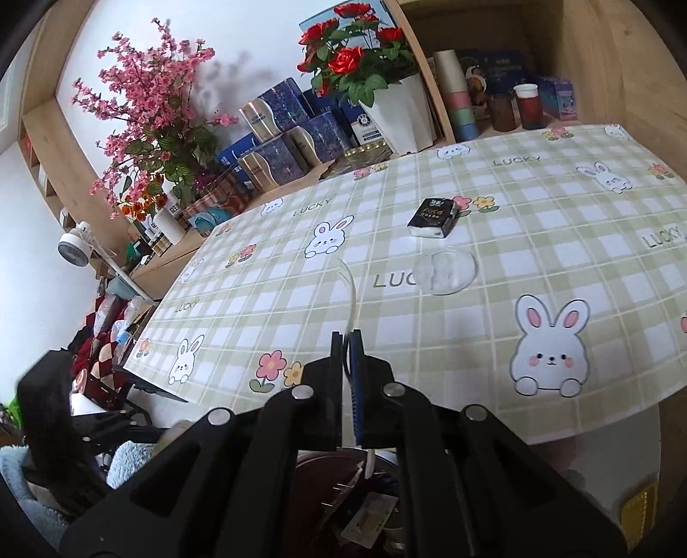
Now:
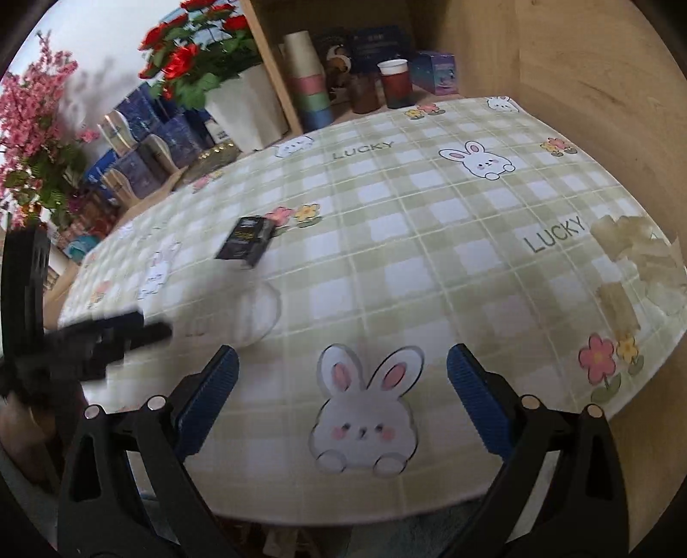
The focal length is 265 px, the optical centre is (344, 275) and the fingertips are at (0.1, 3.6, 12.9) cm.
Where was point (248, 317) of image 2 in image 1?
[449, 272]
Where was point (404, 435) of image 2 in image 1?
[580, 363]
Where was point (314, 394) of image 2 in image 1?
[512, 331]
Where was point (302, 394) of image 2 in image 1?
[501, 331]
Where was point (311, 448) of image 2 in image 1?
[512, 374]
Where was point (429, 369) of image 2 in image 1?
[593, 316]
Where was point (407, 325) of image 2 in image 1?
[575, 285]
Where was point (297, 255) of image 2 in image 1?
[484, 231]
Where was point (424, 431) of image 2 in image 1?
[593, 361]
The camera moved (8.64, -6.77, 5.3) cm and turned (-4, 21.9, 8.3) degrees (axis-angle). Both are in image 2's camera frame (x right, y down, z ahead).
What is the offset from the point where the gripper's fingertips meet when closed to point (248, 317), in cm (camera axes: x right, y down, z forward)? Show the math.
Same point in image 1: (449, 272)
Lens distortion: too large to triangulate
Depth ≈ 22.7 cm
Right of the camera ≈ -8.6 cm
Down from the camera ≈ 3.8 cm
Offset = (right, down, depth) - fingertips = (-8.6, 3.8, 22.7) - (0.1, 3.6, 12.9) = (-8.7, 0.2, 9.8) cm
Is that point where the fingertips would close? no
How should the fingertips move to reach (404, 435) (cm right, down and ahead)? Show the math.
Same point in image 1: (580, 363)
Lens distortion: large, but it has little effect on this depth
Without the rotation = (580, 363) rotated by (4, -21.9, -8.3) degrees = (444, 306)
Disparity in y = 306 - 435 = -129 px
Pixels from centre = 306 - 275 = 31 px
Depth = (focal length × move down - pixels from centre × move ahead) / disparity = (265 × (-6.77) - 31 × 5.3) / (-129) = (-1794.05 - 164.3) / (-129) = -1958.35 / (-129) = 15.2 cm
Right of the camera ≈ 4.0 cm
Down from the camera ≈ 10.8 cm
Offset = (right, down, depth) - fingertips = (4.0, 10.8, 15.2) - (0.1, 3.6, 12.9) = (3.9, 7.2, 2.3) cm
Is that point where the fingertips would close? no
